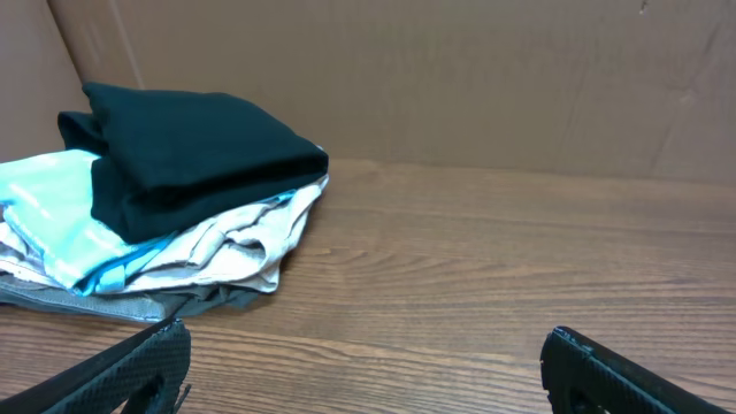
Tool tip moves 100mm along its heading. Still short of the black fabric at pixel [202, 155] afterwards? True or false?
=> True
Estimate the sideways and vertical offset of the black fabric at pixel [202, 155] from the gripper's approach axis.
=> The in-plane displacement from the gripper axis to the black fabric at pixel [202, 155] amounts to 150mm to the left and 33mm down.
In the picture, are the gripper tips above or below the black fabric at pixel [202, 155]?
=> The gripper tips appear below the black fabric at pixel [202, 155] in the picture.
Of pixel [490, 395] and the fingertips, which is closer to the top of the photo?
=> The fingertips are closer to the top edge than pixel [490, 395].
